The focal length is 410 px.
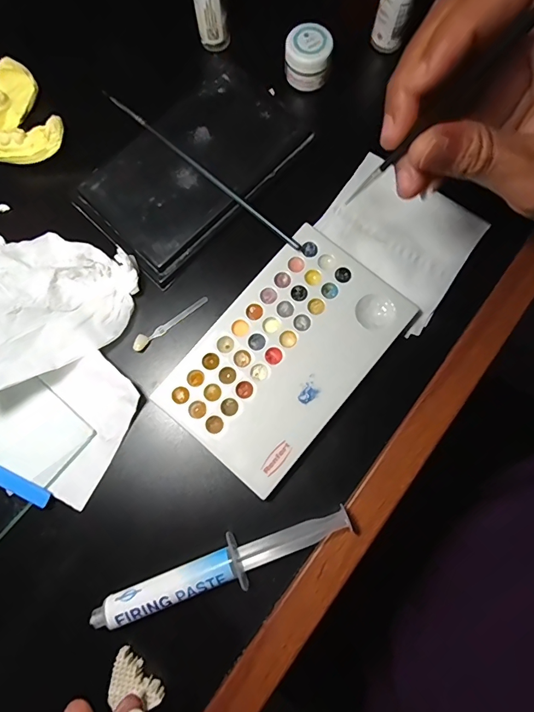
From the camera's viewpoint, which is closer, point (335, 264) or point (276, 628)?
point (276, 628)

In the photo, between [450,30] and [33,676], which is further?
[33,676]

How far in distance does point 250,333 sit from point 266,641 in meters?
0.174

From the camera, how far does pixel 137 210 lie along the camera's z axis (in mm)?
274

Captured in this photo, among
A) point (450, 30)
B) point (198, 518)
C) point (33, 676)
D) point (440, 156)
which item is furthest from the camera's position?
point (198, 518)

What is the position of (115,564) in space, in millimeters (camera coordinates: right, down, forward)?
(-141, 193, 382)

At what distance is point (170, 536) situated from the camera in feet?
1.348

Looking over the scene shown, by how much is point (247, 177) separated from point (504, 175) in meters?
0.163

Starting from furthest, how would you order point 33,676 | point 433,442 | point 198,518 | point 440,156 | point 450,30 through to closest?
point 198,518 → point 33,676 → point 433,442 → point 440,156 → point 450,30

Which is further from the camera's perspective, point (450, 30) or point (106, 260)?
point (106, 260)

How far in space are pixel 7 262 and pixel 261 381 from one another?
0.170 m

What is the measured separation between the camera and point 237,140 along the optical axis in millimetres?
285

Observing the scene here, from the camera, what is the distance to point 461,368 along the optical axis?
260 mm

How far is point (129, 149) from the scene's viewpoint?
0.934 ft

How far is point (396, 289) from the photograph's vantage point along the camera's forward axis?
26.8cm

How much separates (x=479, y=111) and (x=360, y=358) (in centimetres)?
14.0

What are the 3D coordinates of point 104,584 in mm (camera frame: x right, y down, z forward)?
(-146, 206, 373)

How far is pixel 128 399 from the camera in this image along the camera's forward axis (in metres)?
0.253

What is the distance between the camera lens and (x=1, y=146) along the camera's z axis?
11.11 inches

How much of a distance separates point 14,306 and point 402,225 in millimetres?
247

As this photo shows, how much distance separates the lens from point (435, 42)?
14.6cm

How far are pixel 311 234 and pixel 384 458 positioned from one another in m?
0.149

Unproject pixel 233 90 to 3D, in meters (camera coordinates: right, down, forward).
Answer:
(-0.023, -0.188, 0.291)
